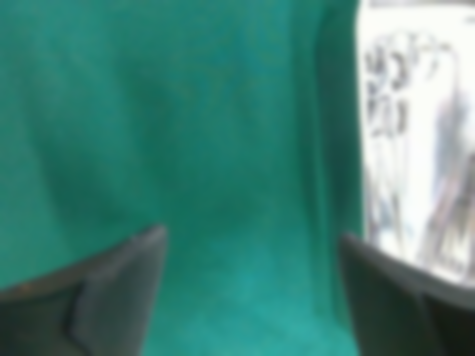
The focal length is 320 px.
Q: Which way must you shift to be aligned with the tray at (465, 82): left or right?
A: right
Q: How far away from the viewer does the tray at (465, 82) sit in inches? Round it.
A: 9
